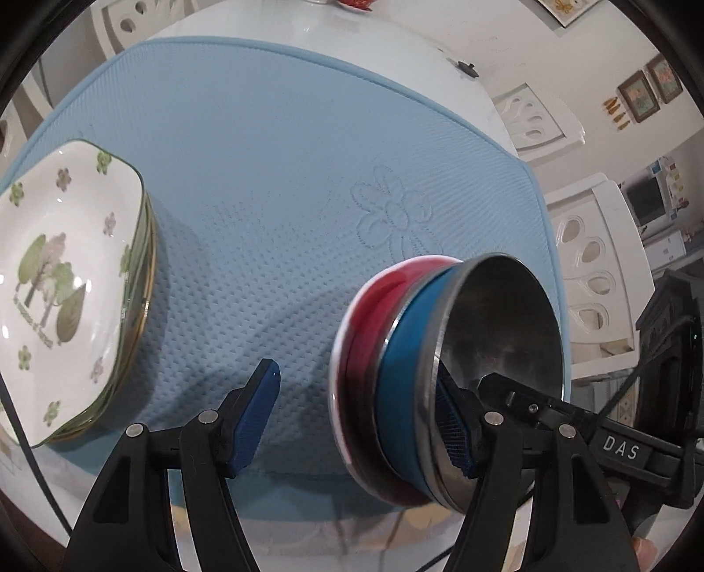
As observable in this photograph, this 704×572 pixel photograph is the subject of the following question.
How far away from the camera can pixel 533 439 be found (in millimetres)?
64

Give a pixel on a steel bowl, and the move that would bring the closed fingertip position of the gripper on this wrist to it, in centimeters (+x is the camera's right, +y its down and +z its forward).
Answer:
(497,325), offset (8.8, -1.5, 1.1)

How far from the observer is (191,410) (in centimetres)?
12.6

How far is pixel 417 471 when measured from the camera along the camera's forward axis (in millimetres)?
72

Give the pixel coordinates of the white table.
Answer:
[397,48]

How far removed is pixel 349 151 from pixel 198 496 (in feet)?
0.85

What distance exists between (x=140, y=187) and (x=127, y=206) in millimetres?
12

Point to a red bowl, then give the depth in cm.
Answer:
[374, 309], 11.1 cm

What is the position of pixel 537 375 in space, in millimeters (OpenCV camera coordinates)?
(116, 50, 130)

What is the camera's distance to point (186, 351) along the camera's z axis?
0.445ft

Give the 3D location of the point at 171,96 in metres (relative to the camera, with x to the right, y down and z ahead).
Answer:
(-0.180, -0.200, 0.173)

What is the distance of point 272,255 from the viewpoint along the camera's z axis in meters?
0.17

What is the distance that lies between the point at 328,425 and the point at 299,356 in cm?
4.8

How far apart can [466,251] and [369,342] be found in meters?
0.19

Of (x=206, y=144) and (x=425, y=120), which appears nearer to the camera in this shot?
(x=206, y=144)

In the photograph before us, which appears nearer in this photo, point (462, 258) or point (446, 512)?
point (446, 512)

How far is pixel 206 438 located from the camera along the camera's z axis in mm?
62

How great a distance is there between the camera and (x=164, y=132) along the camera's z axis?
0.16 meters

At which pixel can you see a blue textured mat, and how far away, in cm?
(273, 176), 19.0 cm

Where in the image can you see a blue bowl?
(403, 379)

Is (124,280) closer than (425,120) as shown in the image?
Yes

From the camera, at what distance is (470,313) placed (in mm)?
144
